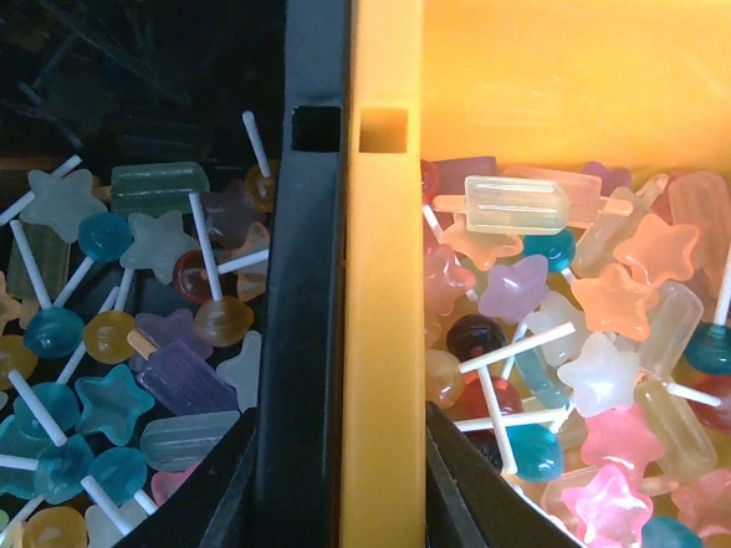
| the orange bin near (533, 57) forward offset from fingertips along the approach axis (inches) | 1.4 |
| required lateral move for the orange bin | right |
